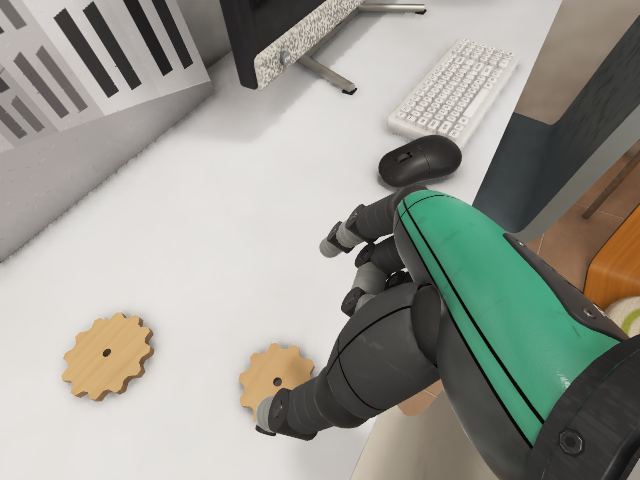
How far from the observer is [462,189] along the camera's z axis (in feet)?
1.475

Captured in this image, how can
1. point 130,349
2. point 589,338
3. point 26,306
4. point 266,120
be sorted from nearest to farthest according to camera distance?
point 589,338 → point 130,349 → point 26,306 → point 266,120

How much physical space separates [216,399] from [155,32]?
1.603ft

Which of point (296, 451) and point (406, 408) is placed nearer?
point (296, 451)

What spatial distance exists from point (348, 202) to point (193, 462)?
0.313 meters

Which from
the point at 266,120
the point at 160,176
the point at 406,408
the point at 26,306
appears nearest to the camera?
the point at 26,306

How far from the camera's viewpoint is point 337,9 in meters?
0.533

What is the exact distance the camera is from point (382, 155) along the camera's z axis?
49.4 cm

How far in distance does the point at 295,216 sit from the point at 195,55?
0.332 meters

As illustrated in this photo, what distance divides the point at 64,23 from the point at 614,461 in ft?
1.843

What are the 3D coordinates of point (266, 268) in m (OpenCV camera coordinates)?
(-0.060, 0.032, 0.396)

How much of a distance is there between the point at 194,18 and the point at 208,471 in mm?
659

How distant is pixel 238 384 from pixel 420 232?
0.274m

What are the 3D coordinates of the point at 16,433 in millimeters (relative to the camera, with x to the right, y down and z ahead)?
(-269, 171, 311)

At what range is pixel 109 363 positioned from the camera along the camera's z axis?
33.3 centimetres

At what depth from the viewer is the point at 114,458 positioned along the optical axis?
0.295 meters

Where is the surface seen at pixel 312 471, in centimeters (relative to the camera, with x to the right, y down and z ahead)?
(-0.6, 18.6, 28.3)

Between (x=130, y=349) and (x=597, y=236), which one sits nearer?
(x=130, y=349)

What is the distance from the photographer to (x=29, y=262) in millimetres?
419

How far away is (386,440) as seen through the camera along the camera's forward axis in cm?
54.1

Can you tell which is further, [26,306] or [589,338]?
[26,306]

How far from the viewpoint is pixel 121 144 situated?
1.632 feet

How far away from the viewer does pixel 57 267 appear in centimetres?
41.2
